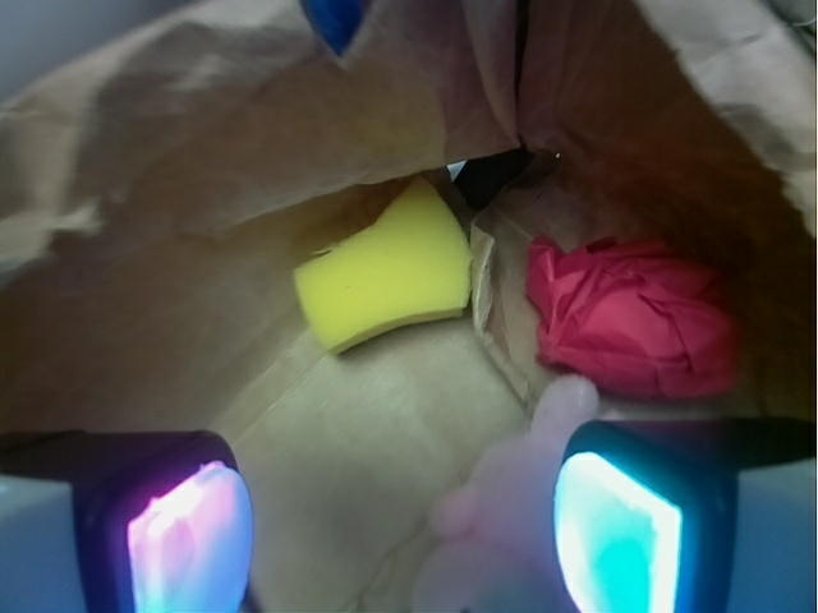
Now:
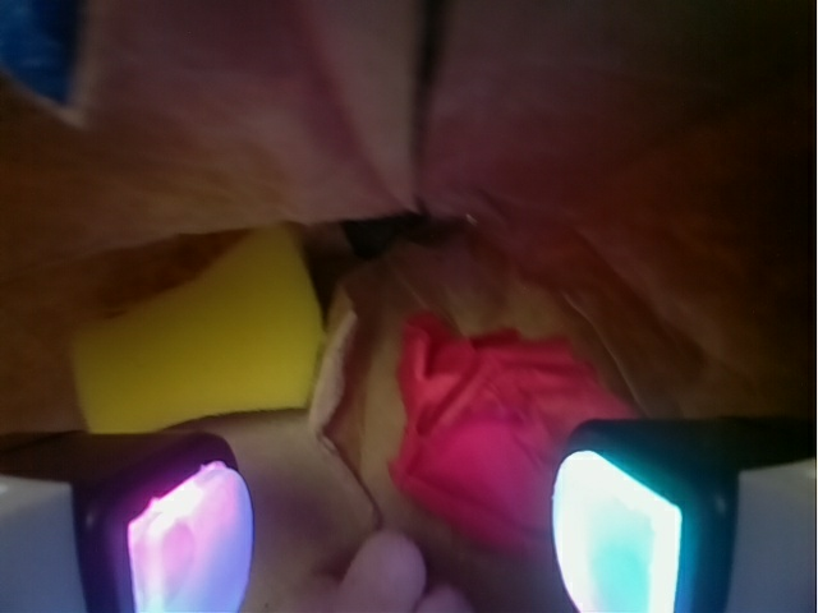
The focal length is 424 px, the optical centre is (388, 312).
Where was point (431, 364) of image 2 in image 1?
[556, 269]
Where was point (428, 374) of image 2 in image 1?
[557, 276]
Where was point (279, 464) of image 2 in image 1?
[442, 365]
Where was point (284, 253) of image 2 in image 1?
[434, 198]
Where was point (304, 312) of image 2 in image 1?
[457, 239]
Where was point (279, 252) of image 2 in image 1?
[430, 198]
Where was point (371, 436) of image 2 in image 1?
[511, 334]
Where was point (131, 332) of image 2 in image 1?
[335, 266]
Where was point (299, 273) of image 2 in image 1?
[448, 212]
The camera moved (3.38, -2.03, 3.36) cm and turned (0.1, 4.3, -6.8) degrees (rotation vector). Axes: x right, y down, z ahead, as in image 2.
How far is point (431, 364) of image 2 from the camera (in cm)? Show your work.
In image 1: (556, 269)
Lens distortion: small
With the camera's turn undone = (556, 269) rotated by (-0.1, -4.3, 6.8) degrees = (524, 289)
Parallax in x = 524 − 431 = 93 px
Pixels from centre = 524 − 388 = 136 px
Depth = (focal length × move right − pixels from centre × move ahead) / parallax = (424 × 3.38 − 136 × 3.36) / 93 = (1433.12 − 456.96) / 93 = 976.16 / 93 = 10.5 cm
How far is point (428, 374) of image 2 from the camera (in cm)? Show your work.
In image 1: (557, 276)
Lens distortion: small
With the camera's turn undone = (557, 276) rotated by (-0.1, -4.3, 6.8) degrees = (524, 296)
Parallax in x = 524 − 428 = 96 px
Pixels from centre = 524 − 388 = 136 px
Depth = (focal length × move right − pixels from centre × move ahead) / parallax = (424 × 3.38 − 136 × 3.36) / 96 = (1433.12 − 456.96) / 96 = 976.16 / 96 = 10.2 cm
